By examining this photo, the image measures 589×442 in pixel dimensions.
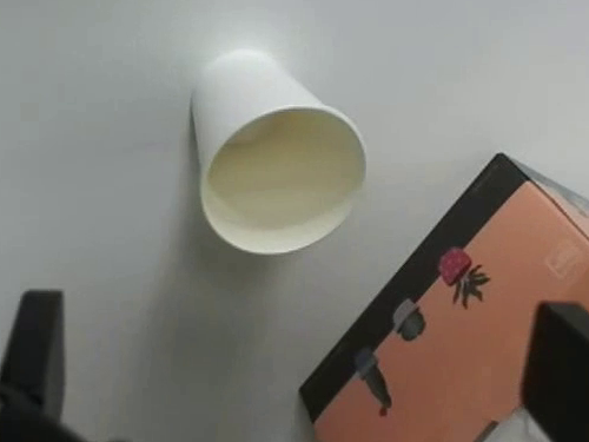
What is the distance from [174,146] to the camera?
0.548 m

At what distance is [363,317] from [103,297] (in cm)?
19.6

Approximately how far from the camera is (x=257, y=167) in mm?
527

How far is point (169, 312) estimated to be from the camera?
61.9cm

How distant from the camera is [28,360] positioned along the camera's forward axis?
124mm

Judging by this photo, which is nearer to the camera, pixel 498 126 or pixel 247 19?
pixel 247 19

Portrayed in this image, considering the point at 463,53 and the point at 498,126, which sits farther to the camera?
the point at 498,126

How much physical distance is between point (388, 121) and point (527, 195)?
3.81 inches

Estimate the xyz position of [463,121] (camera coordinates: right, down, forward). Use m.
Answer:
(0.108, -0.065, 0.600)

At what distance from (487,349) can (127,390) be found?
26.4 cm

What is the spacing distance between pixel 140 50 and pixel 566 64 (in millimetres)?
277

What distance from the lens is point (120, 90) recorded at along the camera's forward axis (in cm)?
51.7

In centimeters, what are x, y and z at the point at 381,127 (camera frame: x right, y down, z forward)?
(5.4, -6.1, 58.4)

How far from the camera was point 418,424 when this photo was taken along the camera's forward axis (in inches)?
22.65

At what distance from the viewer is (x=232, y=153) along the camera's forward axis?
54.0cm

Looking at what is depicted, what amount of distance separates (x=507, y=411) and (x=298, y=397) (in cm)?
18.4

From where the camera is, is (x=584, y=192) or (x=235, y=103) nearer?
(x=235, y=103)

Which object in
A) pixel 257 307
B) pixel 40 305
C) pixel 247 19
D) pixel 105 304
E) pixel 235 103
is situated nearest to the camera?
pixel 40 305

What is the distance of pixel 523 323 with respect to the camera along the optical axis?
0.539 metres

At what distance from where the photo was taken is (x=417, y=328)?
0.610m

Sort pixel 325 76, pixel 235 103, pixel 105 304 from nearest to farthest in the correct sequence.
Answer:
pixel 235 103, pixel 325 76, pixel 105 304

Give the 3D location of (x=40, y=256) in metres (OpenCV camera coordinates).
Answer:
(-0.170, 0.024, 0.563)

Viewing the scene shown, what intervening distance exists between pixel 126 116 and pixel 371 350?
0.821ft
